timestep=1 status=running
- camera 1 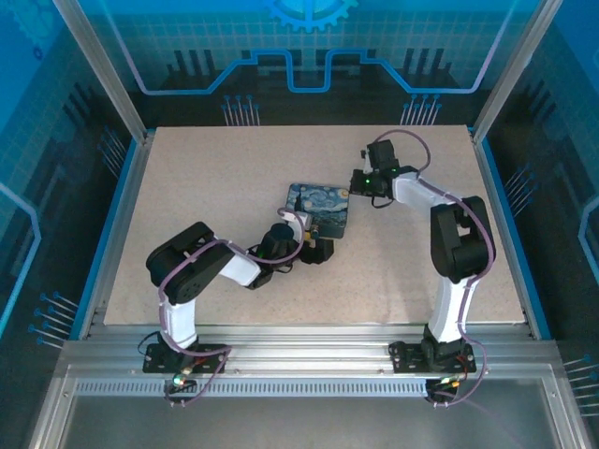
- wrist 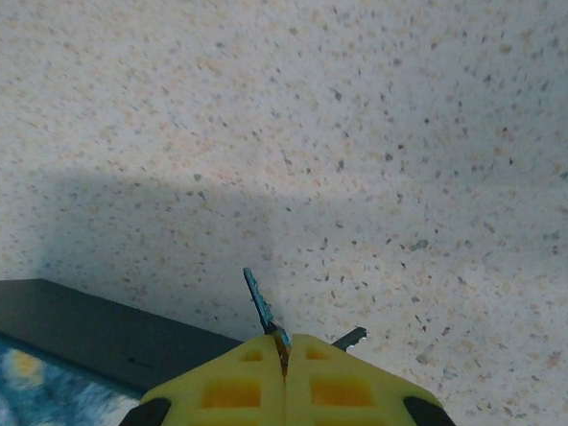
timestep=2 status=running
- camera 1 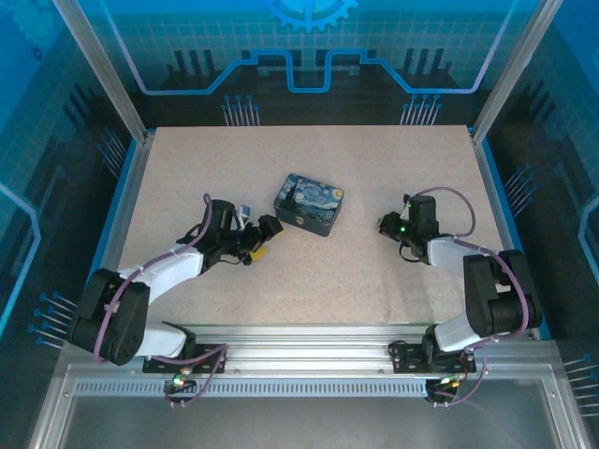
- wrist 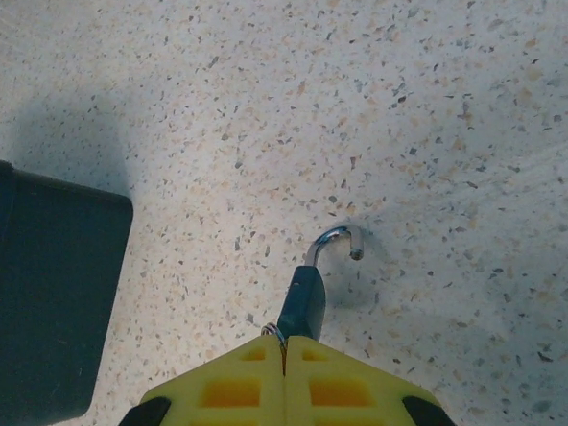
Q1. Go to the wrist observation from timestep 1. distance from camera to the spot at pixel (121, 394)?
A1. 10.1 cm from the camera.

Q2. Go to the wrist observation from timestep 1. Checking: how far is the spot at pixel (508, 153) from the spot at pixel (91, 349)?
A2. About 16.6 cm, straight-line.

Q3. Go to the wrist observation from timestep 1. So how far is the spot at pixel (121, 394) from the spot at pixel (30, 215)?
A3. Roughly 17.3 cm in a straight line.

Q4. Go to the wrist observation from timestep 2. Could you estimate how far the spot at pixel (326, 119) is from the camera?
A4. The camera is 15.1 cm from the spot at pixel (326, 119).

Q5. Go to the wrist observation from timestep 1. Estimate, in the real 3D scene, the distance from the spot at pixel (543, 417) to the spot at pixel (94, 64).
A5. About 27.5 cm, straight-line.

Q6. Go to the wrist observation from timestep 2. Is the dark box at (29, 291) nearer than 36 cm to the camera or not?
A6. Yes

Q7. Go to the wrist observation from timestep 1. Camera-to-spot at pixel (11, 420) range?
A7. I'd say 11.1 cm.

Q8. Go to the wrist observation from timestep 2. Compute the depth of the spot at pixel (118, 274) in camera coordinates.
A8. 20.2 cm.

